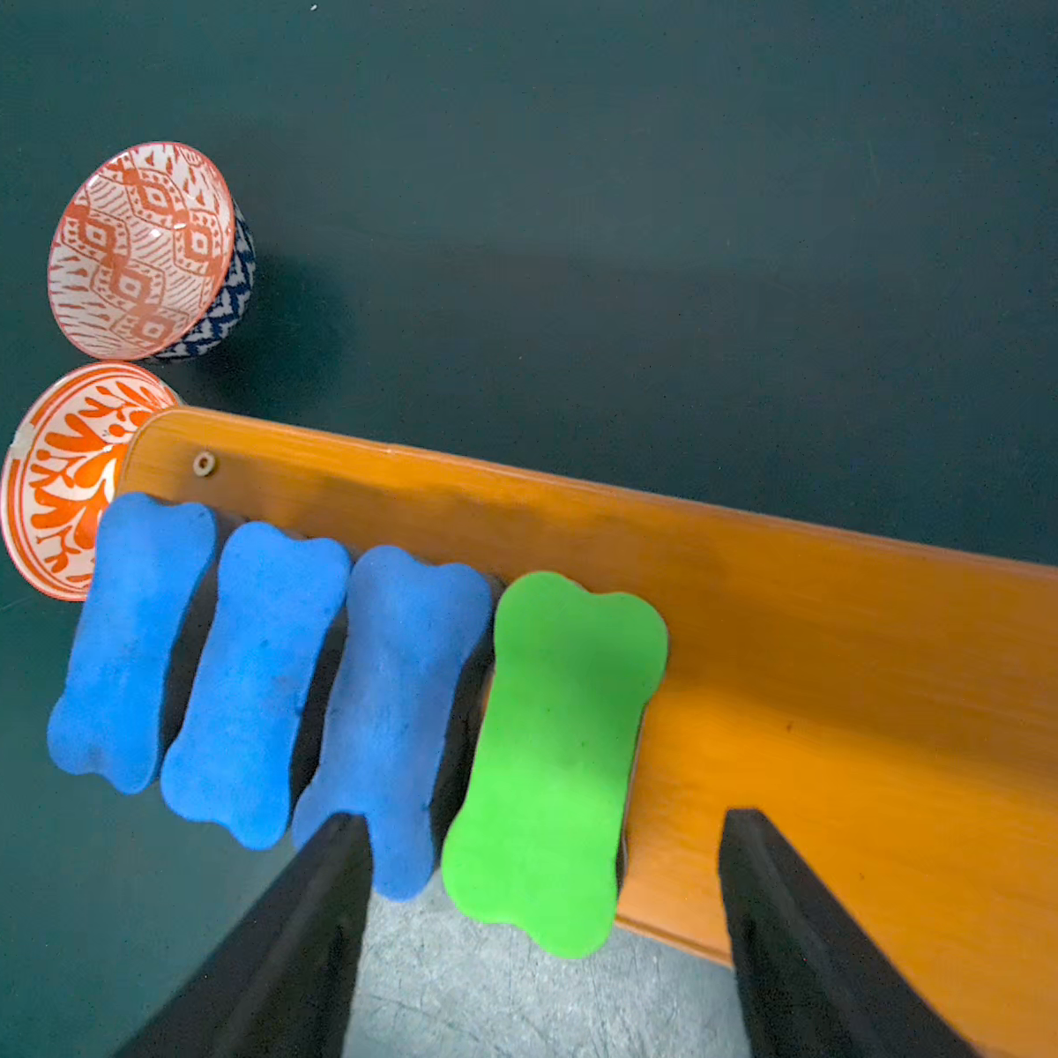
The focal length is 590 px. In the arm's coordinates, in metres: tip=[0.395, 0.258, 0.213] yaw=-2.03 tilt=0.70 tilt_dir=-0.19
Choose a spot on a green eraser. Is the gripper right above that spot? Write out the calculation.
Green eraser: at (554, 761)
Where the gripper would land: (579, 807)
Gap right in the picture ≈ -0.005 m
Gap up in the picture ≈ 0.009 m
Picture right, in the arm's axes = (cos(yaw), sin(yaw)) = (cos(-2.03), sin(-2.03)) = (-0.443, -0.896)
Picture up, in the arm's axes = (-sin(yaw), cos(yaw)) = (0.896, -0.443)
Move = gap right · picture right + gap up · picture up = -0.005 · (-0.443, -0.896) + 0.009 · (0.896, -0.443) = (0.010, 0.000) m
New position = tip + move = (0.395, 0.258) + (0.010, 0.000) = (0.405, 0.258) m
Distance to move = √(0.010² + 0.000²) = 0.010 m
Lined up (within 0.02 m)? 0.010 < 0.02, so yes
